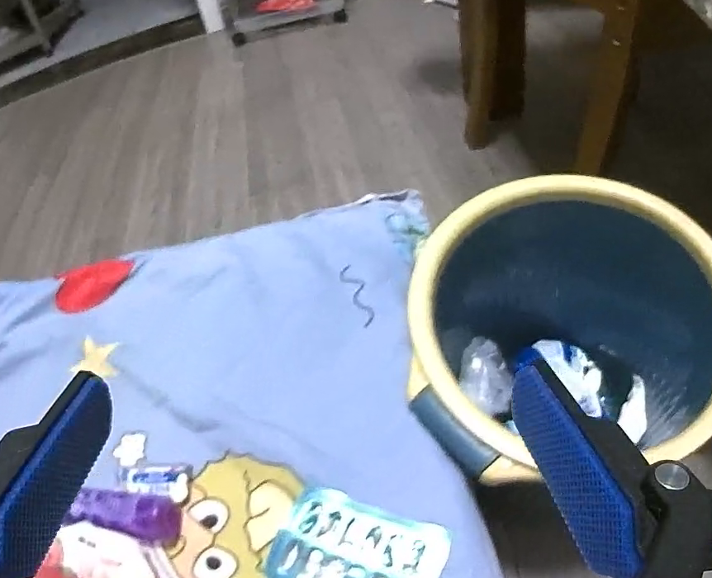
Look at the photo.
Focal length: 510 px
> Of point [79, 573] and point [27, 537], which sits deeper in the scene?
point [79, 573]
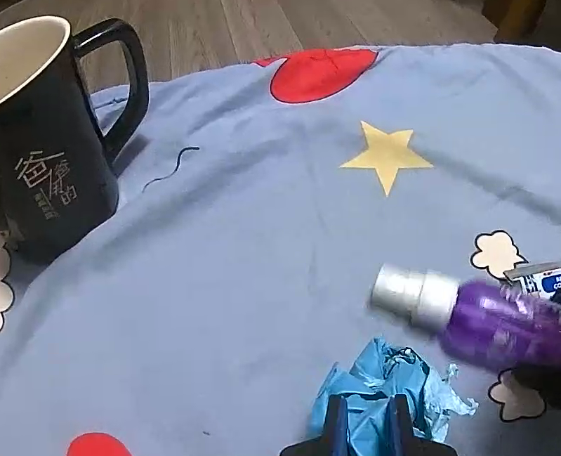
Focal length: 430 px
> Of point [386, 29] and point [537, 153], which sits deeper in the scene?
point [386, 29]
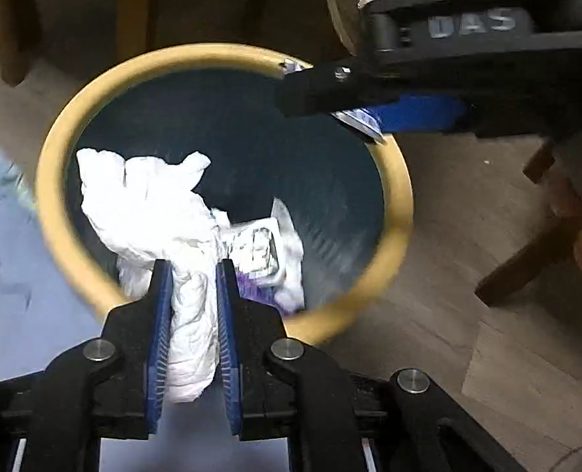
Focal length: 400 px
> Of point [77, 79] and point [33, 236], which sits deeper in the scene?
point [77, 79]
